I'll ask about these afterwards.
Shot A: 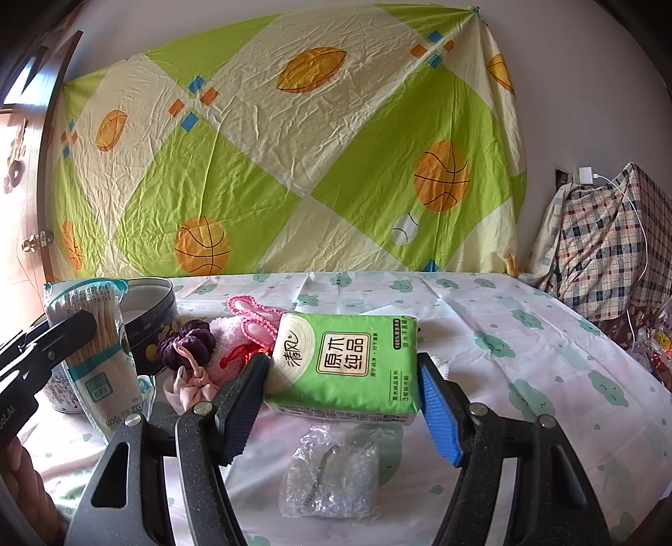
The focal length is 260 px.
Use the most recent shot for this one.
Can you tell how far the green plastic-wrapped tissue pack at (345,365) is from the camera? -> About 105 mm
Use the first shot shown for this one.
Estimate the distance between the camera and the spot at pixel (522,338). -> About 269 mm
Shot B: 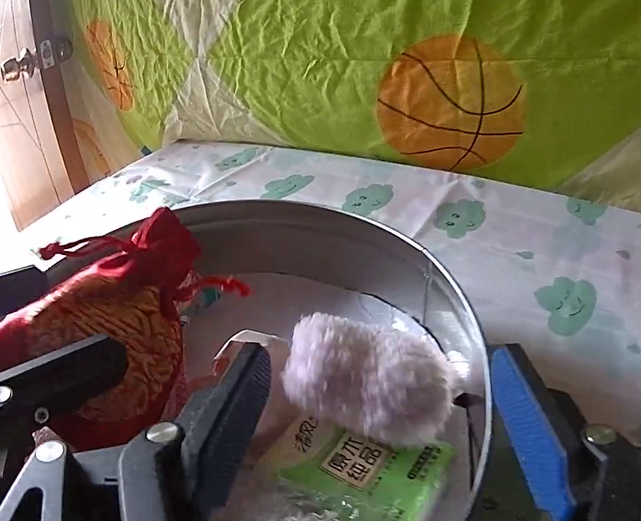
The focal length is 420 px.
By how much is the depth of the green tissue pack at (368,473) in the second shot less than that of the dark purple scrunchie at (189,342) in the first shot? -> 47 mm
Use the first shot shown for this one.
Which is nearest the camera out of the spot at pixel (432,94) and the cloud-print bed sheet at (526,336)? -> The cloud-print bed sheet at (526,336)
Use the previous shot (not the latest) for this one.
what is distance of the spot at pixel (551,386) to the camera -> About 178 mm
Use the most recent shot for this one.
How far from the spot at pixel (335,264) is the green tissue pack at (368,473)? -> About 145 mm
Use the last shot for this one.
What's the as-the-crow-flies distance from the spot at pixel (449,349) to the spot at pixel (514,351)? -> About 104 mm
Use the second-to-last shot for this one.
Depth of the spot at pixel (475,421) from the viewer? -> About 67 mm
